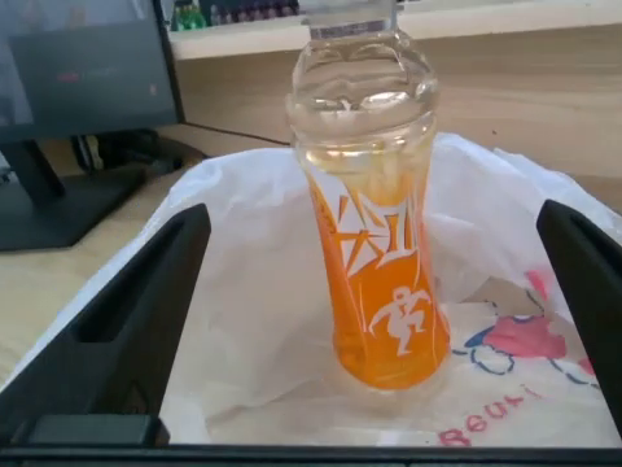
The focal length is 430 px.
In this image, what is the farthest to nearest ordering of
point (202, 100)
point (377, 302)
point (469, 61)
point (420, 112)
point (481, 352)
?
point (202, 100) > point (469, 61) > point (481, 352) > point (377, 302) > point (420, 112)

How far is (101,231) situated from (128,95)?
158 millimetres

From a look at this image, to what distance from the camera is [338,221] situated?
0.588 feet

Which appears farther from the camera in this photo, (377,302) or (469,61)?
(469,61)

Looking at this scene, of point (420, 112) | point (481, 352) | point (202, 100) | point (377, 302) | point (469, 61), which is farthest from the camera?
point (202, 100)

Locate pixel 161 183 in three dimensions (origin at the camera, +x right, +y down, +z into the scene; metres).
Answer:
(-0.203, -0.067, 0.594)

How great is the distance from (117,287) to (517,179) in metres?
0.236

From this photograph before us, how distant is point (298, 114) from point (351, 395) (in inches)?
6.55

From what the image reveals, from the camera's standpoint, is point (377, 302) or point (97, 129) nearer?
point (377, 302)

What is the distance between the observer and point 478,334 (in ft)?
0.874

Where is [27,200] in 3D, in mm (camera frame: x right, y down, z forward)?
(-384, -45, 605)

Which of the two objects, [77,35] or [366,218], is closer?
[366,218]

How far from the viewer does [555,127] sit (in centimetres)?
40.5

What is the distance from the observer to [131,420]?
6.2 cm

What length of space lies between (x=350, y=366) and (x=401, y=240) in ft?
0.297

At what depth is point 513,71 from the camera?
1.304 ft

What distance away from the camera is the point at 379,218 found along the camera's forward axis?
0.173 meters

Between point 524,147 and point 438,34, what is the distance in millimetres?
176

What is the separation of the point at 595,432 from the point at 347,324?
0.134 m

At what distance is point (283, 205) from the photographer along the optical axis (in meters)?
0.250

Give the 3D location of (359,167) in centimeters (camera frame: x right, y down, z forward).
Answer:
(1.8, -2.5, 16.0)

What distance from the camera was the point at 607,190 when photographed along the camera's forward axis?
38.3 cm

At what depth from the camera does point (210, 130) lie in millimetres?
618
